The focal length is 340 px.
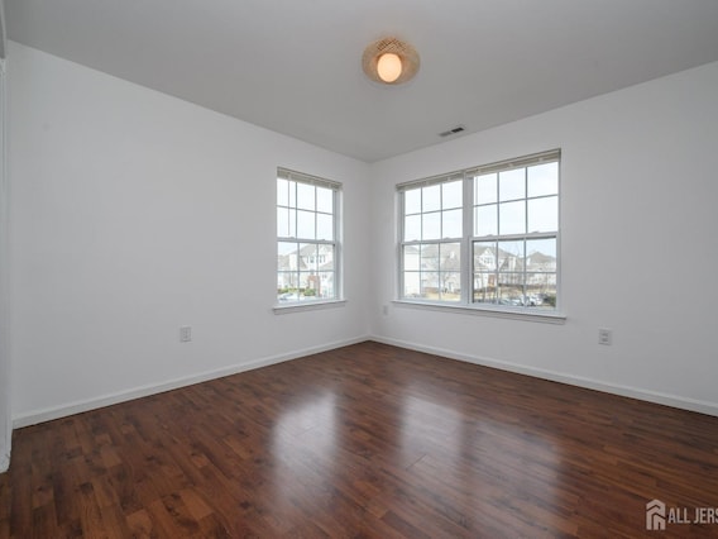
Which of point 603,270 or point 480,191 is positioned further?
point 480,191

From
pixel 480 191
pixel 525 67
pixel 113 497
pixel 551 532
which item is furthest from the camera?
pixel 480 191

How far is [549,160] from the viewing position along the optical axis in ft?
10.7

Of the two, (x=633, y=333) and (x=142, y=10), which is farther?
(x=633, y=333)

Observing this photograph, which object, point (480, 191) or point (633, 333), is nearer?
point (633, 333)

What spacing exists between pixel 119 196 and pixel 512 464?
344cm

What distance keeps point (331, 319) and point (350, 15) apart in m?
3.30

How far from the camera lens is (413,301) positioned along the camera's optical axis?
4456mm

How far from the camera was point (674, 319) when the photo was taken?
256 centimetres

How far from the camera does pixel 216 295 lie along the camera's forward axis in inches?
134

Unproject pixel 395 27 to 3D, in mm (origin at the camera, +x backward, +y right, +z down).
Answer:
(-2139, 236, -1545)

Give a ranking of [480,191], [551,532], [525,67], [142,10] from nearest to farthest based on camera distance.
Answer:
[551,532]
[142,10]
[525,67]
[480,191]

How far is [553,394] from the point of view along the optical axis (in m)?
2.86

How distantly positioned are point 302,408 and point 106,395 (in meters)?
1.57

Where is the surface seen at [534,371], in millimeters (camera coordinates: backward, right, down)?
(-3300, 1768, 1022)

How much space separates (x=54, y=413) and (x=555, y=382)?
4.13 metres

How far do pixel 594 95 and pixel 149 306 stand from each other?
4326 millimetres

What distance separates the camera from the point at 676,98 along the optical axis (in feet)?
8.29

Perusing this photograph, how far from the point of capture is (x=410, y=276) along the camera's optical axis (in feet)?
15.2

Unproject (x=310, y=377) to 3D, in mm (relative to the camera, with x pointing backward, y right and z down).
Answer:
(-3389, -475, 1077)

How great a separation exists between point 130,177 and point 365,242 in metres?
2.87

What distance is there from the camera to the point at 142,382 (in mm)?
2966

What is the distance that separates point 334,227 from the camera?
4640mm
